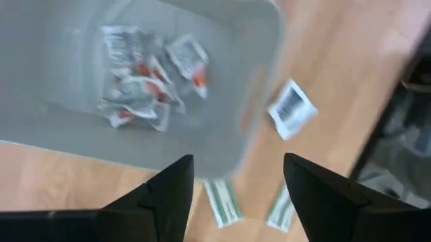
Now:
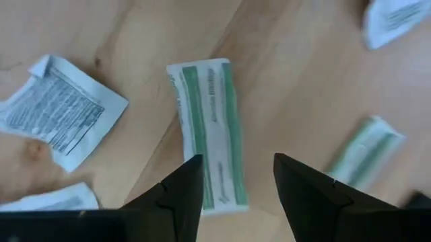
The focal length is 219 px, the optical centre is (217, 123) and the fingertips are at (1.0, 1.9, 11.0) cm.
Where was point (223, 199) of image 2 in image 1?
[231, 217]
